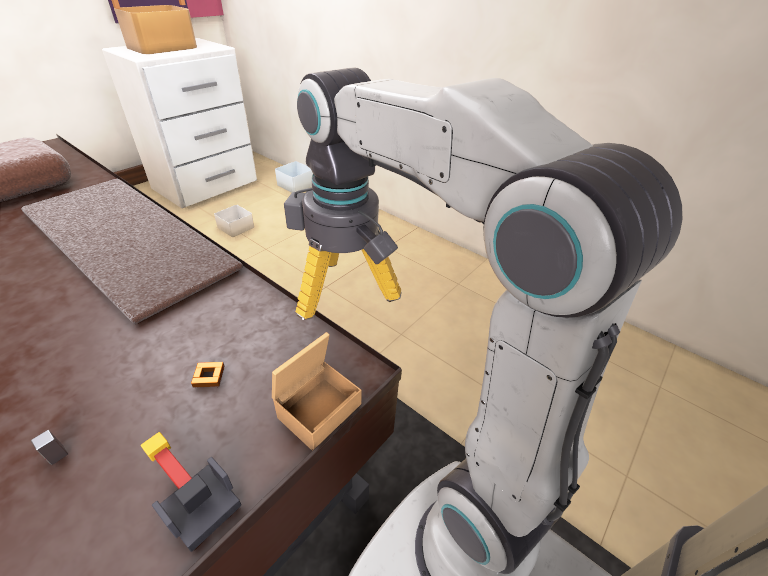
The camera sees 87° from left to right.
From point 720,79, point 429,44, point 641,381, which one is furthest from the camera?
point 429,44

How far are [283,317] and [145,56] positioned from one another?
2.254m

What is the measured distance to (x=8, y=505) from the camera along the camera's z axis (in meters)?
0.725

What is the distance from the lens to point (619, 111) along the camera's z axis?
1.769m

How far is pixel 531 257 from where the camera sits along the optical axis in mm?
229

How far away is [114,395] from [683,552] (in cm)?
103.6

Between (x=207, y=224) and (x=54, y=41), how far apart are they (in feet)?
4.527

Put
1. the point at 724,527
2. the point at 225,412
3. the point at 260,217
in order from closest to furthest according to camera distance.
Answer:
the point at 724,527, the point at 225,412, the point at 260,217

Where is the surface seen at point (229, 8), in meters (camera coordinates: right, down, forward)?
(-1.166, -2.110, 3.057)

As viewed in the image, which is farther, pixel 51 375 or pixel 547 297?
pixel 51 375

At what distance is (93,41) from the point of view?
2629mm

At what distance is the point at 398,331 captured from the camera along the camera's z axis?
2.086 metres

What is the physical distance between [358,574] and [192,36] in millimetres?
3087

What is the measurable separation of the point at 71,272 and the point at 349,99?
1.273 meters

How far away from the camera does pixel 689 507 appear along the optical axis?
58.03 inches

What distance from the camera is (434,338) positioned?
2.059 metres

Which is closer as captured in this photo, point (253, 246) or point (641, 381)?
point (641, 381)

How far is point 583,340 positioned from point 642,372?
6.799 feet

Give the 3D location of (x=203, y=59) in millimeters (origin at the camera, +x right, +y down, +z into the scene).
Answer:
(-1141, -1445, 2561)

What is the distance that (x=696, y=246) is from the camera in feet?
5.984

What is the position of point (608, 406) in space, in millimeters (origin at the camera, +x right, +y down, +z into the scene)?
(993, 524, 1791)

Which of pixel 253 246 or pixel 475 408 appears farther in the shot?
pixel 253 246

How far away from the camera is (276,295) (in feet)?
3.882
